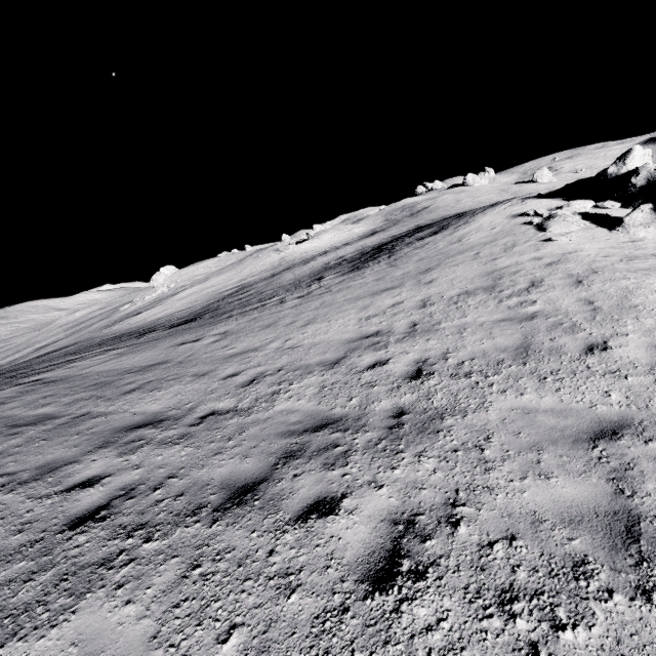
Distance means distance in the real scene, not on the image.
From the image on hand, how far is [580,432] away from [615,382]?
150 cm

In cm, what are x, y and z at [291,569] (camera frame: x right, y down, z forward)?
(-36, 238, 323)

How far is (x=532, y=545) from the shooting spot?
309 centimetres

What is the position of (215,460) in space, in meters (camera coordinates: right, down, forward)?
(-1.82, 2.15, 5.32)

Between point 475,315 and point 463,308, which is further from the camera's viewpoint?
point 463,308

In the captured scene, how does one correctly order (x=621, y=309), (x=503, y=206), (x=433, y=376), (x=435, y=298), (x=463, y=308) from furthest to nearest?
(x=503, y=206), (x=435, y=298), (x=463, y=308), (x=621, y=309), (x=433, y=376)

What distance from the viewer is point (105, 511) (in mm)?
4562

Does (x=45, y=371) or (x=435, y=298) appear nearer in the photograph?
(x=435, y=298)

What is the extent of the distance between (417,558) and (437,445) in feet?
5.76

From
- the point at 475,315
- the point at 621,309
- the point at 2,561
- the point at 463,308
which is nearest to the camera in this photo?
the point at 2,561

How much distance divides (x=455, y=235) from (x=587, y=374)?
14581 mm

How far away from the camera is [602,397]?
502cm

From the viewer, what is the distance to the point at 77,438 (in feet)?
23.5

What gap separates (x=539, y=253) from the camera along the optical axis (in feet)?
39.0

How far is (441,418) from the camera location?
5312 millimetres

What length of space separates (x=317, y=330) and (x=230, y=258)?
53.2 meters

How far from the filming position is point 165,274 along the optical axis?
63250 mm

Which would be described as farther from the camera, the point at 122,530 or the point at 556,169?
the point at 556,169

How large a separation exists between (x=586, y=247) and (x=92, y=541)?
49.6ft

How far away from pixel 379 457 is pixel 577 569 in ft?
7.56

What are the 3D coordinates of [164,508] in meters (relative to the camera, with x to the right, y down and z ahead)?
(-2.19, 2.43, 4.40)

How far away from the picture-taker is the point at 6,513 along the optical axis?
4.91 metres

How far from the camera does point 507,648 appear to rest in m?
2.40
